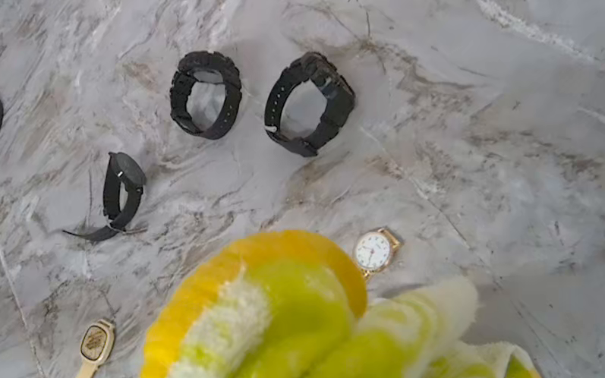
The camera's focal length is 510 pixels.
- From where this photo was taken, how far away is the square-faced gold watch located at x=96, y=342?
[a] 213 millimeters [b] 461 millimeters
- b
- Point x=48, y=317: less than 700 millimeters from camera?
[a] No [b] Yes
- b
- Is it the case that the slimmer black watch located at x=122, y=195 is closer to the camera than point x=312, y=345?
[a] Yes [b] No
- b
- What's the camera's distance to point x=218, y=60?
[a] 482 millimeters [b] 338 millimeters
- a
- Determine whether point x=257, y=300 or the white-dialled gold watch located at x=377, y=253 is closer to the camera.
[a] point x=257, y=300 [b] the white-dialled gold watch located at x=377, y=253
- a
